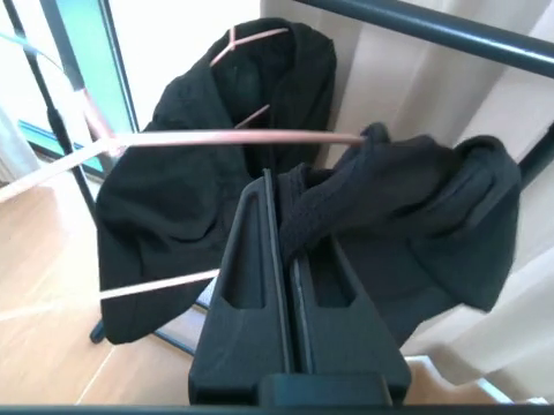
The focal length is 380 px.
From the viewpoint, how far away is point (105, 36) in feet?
3.408

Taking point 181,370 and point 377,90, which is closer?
point 377,90

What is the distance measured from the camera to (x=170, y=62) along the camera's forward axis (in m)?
1.084

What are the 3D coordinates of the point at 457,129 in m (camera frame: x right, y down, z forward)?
(0.288, -0.125, 0.622)

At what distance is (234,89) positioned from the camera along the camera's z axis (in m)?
0.496

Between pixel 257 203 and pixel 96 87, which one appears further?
pixel 96 87

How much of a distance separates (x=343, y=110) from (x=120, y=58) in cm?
79.4

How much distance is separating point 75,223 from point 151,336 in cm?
58.2

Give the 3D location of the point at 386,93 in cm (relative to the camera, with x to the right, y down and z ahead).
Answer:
(17.8, -18.7, 63.0)

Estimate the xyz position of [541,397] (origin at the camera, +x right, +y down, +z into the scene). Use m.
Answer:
(0.770, 0.555, 1.151)

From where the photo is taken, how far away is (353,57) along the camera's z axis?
59.8cm

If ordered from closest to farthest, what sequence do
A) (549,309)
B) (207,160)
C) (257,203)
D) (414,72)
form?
(257,203)
(207,160)
(414,72)
(549,309)

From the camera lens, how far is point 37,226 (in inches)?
55.27

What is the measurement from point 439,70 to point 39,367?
1.315m

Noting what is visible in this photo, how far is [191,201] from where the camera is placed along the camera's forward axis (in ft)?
1.503

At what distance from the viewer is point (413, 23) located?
31.2 cm

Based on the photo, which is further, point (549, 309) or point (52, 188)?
point (52, 188)

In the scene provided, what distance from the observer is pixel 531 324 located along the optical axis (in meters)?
0.927

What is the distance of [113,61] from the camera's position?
43.56 inches

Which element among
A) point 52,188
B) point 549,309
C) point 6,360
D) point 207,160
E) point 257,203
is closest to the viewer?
point 257,203

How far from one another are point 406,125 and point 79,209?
4.344 feet

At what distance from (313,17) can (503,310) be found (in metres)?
0.808

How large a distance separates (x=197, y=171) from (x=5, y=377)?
3.688 feet
